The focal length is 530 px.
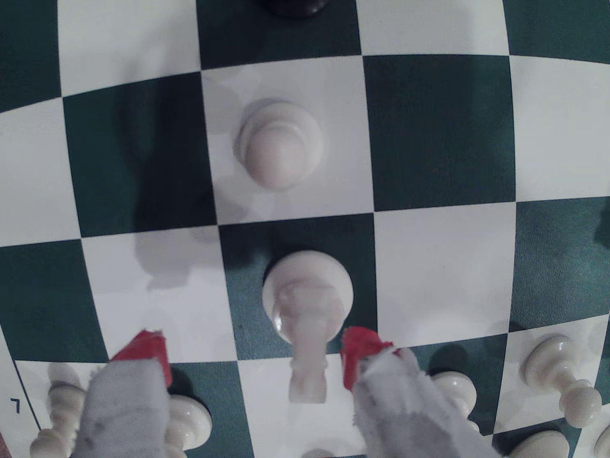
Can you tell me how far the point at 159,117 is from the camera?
114mm

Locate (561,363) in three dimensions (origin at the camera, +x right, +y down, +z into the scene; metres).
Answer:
(0.071, 0.037, 0.124)

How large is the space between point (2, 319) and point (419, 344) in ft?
0.39

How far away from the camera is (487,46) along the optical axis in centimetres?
10.8

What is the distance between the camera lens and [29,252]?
12.3cm

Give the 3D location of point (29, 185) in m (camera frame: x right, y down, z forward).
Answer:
(-0.071, -0.012, 0.118)

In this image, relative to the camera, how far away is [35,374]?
134mm

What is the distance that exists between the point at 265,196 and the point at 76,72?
2.21 inches

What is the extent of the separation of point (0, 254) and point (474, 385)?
138 mm

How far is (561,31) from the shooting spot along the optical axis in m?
0.11

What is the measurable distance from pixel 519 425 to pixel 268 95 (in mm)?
120

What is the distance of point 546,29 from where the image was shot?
4.19 inches

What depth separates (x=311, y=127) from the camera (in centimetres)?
10.9

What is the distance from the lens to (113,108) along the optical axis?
113mm

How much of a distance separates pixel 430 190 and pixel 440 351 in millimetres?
43

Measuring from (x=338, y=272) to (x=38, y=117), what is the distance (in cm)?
8.4

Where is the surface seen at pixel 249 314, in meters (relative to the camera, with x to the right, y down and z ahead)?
(-0.014, 0.021, 0.127)

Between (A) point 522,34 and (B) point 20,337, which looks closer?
(A) point 522,34

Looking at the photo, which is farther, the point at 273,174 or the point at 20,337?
the point at 20,337

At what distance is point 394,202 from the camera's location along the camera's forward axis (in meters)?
0.12
